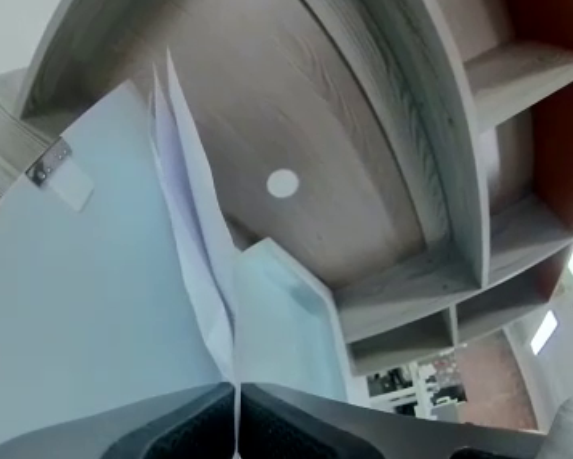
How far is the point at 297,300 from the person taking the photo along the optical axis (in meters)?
0.466

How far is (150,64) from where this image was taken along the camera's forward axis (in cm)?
24.9

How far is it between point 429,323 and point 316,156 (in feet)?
1.838

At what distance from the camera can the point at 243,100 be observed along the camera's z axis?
298 millimetres

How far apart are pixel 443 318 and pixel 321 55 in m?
0.662

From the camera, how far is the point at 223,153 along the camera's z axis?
0.341 m

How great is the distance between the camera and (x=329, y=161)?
0.365 m

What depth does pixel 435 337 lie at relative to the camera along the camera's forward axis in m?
0.583

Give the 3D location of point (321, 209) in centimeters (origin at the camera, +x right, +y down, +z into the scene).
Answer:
(5.9, -3.4, 42.0)

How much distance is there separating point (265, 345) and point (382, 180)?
31.3cm

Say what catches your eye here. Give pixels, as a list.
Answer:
- folder (47,323)
- sheet (190,193)

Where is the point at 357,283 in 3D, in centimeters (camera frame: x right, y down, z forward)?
(16.1, 11.7, 54.5)

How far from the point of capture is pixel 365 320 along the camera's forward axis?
0.480 metres

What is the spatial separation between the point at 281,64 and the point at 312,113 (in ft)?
0.236

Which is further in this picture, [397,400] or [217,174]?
[397,400]

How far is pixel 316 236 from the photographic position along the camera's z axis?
457 millimetres

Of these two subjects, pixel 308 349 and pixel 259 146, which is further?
pixel 308 349

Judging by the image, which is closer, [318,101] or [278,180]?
[318,101]
